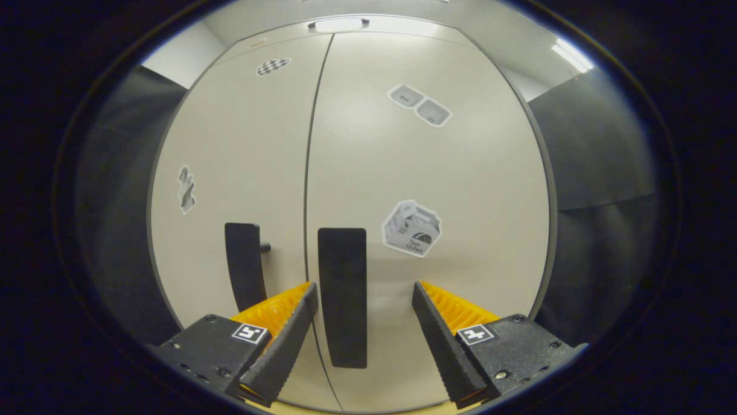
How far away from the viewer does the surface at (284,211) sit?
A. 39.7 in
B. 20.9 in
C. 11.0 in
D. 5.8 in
D
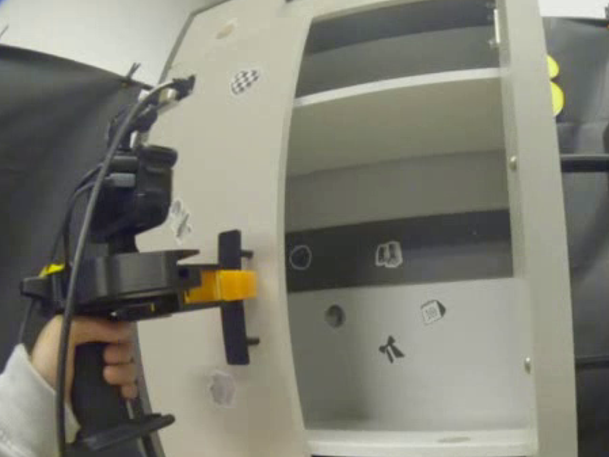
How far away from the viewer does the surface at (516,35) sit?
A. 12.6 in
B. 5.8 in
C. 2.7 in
B
